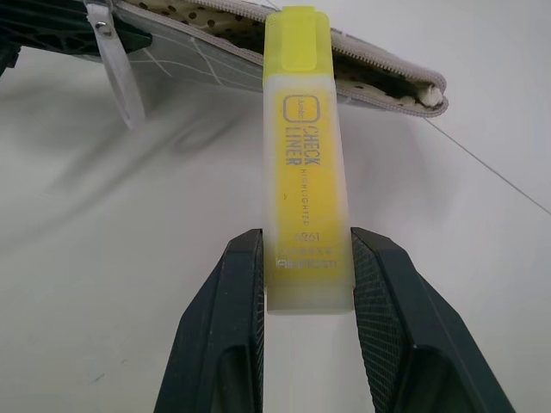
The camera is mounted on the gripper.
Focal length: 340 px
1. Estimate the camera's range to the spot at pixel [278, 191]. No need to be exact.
Approximately 4 in
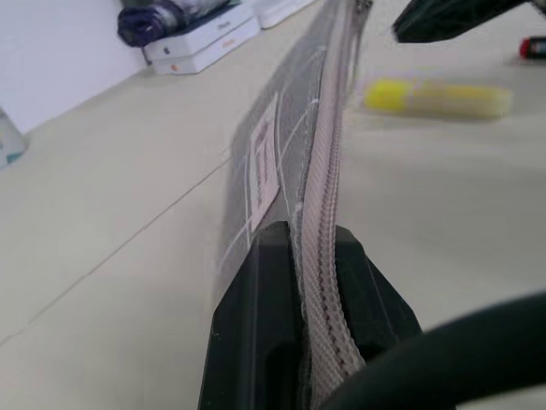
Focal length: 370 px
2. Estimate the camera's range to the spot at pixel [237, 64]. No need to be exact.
Approximately 22 in
